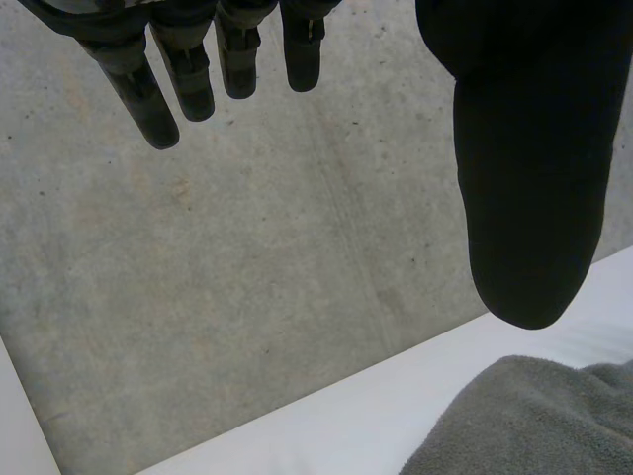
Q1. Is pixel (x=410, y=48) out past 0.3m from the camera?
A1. yep

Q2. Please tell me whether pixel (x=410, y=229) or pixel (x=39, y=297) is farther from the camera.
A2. pixel (x=410, y=229)

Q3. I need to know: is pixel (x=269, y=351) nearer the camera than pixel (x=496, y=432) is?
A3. nope

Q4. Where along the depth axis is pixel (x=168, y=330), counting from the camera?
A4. ~0.635m

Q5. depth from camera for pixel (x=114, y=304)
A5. ~0.616m

